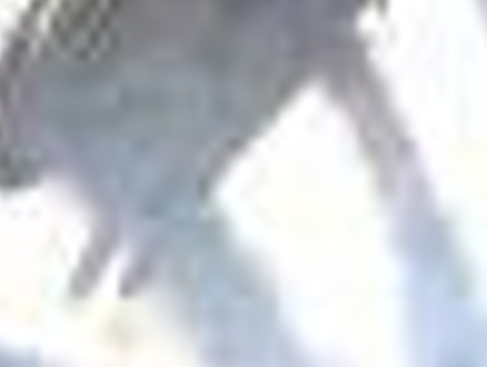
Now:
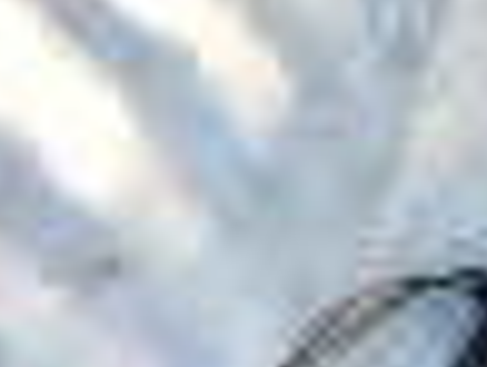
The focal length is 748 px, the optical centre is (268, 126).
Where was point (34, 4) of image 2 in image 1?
[323, 167]
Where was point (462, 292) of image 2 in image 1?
out of view
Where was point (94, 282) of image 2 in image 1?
out of view
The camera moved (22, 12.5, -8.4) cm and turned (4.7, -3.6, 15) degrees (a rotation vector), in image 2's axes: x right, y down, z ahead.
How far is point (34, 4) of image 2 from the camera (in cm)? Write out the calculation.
In image 1: (323, 167)
Lens distortion: too large to triangulate
Depth ≈ 48.4 cm
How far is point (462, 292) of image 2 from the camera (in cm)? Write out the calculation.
In image 1: out of view, so can't triangulate
Depth ≈ 70.3 cm
